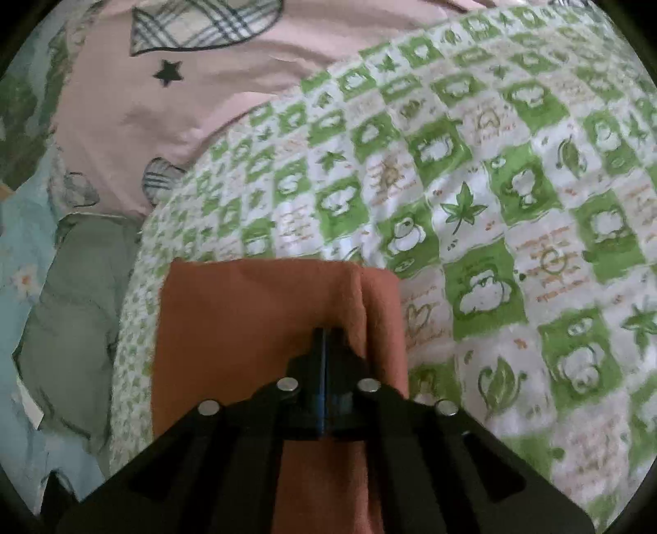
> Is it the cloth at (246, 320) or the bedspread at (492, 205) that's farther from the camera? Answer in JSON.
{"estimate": "cloth"}
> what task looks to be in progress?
The gripper seems to be handling or folding a rust-orange cloth.
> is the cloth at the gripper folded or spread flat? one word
Folded
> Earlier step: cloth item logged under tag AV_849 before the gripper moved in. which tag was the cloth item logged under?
AV_849
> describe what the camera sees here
A black gripper is over a folded rust-orange cloth on a green and white patterned fabric, with pink, grey and blue fabrics off to the left.
